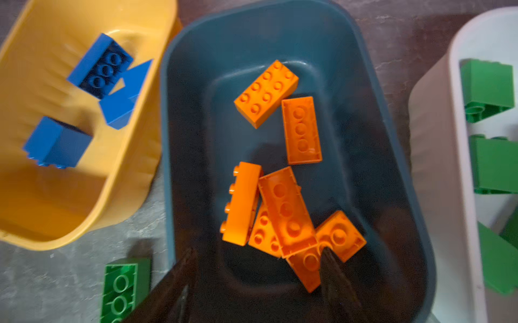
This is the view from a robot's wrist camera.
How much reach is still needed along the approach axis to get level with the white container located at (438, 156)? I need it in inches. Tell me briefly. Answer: 2.3 inches.
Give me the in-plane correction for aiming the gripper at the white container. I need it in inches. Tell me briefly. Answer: Move 5.5 inches right and 1.0 inches up.
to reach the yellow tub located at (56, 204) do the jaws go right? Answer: no
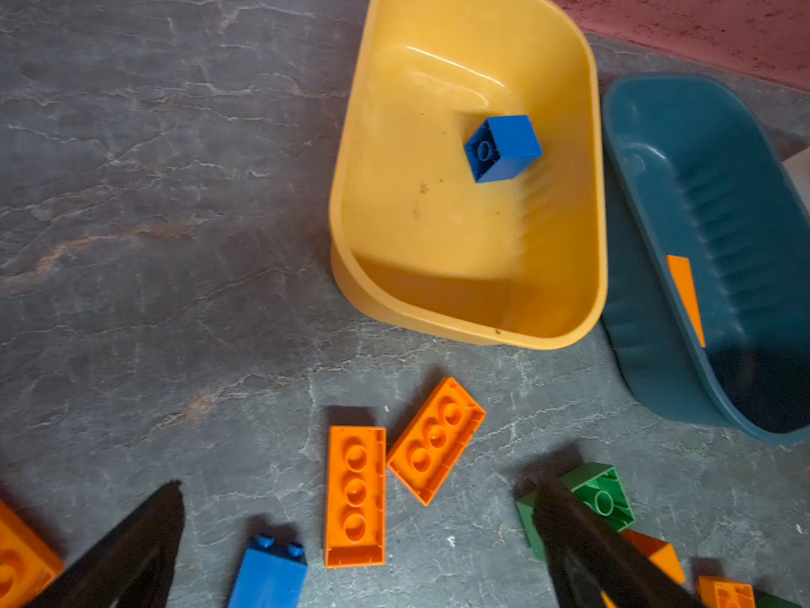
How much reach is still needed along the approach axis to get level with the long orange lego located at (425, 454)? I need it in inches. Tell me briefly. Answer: 3.5 inches.
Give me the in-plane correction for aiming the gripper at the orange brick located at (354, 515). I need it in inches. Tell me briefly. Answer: Move 0.0 inches left and 3.8 inches down.
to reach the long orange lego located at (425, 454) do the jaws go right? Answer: yes
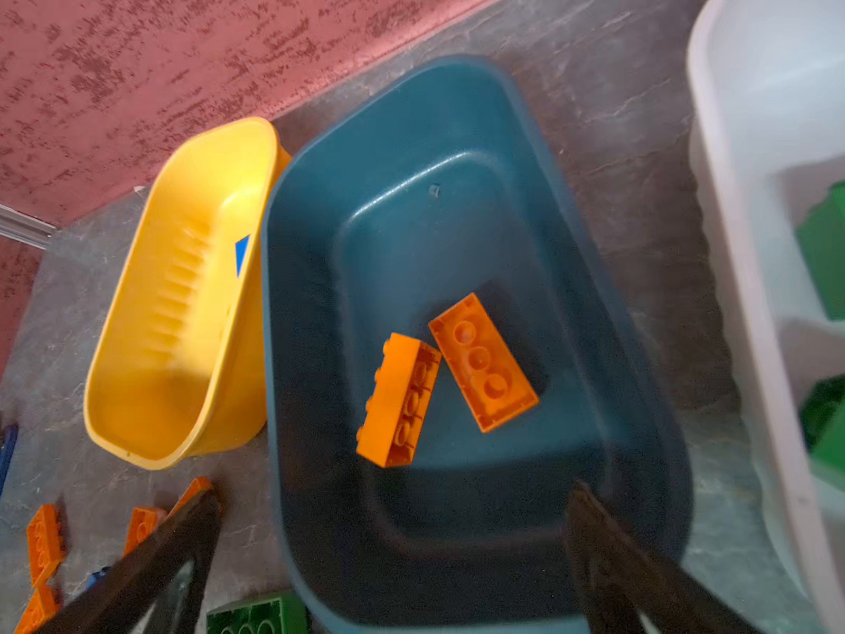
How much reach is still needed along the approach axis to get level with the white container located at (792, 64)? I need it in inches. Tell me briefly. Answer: 4.9 inches.
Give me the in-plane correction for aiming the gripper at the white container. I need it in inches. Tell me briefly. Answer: Move 7.2 inches right and 4.2 inches up.
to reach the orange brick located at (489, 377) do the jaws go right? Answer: yes
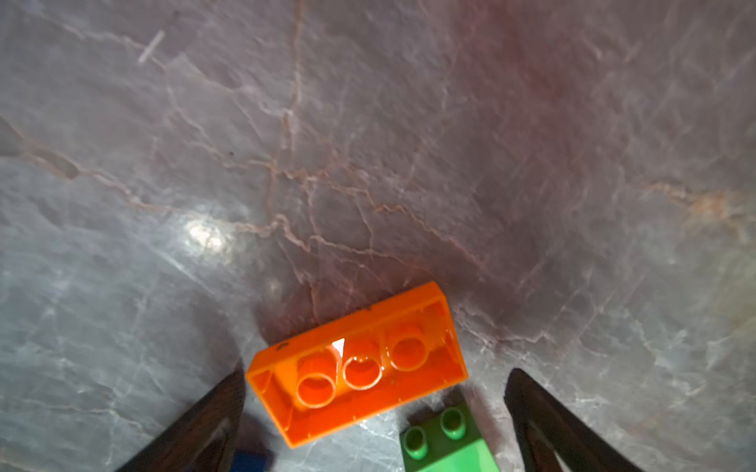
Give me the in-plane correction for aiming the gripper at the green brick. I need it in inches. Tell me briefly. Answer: Move 1.3 inches right and 0.9 inches down.
